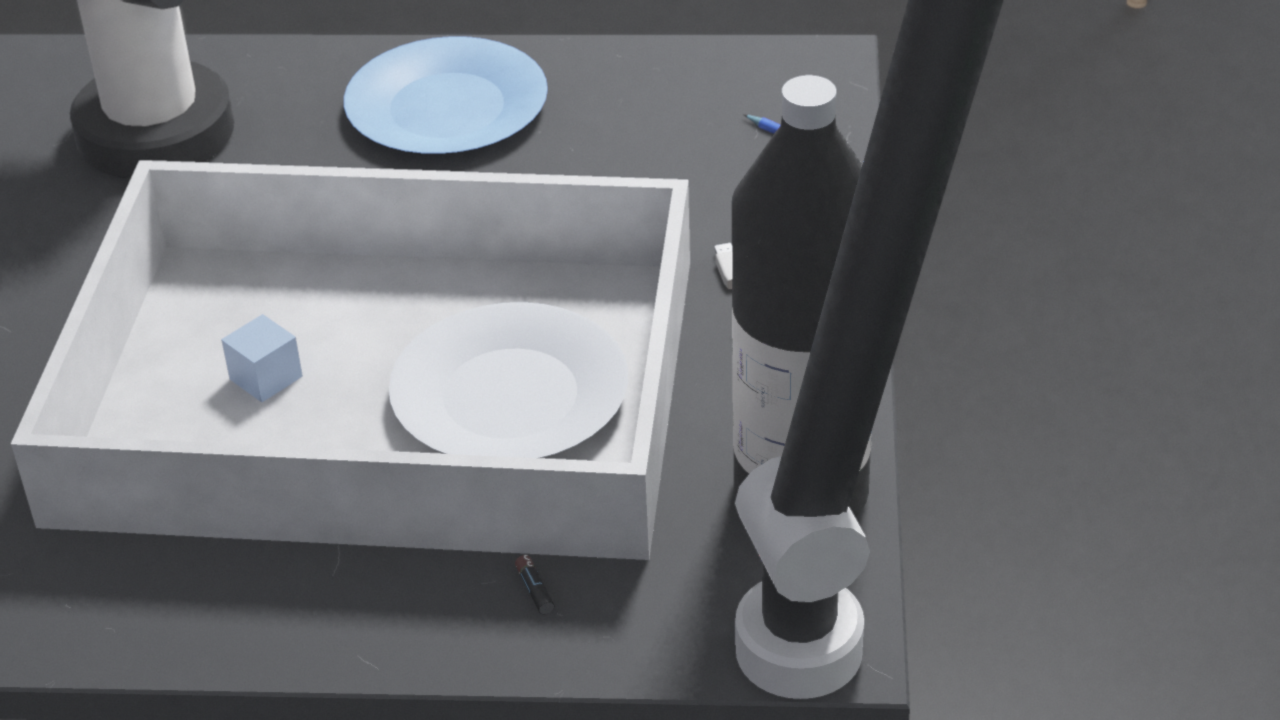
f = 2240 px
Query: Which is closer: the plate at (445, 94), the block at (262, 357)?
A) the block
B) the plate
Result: A
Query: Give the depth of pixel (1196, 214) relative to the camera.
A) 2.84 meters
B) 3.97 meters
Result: A
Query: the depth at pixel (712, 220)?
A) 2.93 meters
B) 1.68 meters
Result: B
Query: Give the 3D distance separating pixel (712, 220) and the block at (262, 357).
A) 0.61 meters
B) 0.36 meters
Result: B
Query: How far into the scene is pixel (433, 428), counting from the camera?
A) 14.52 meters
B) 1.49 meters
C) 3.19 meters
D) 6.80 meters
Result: B
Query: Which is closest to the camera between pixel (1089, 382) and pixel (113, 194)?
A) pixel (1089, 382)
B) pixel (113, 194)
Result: B
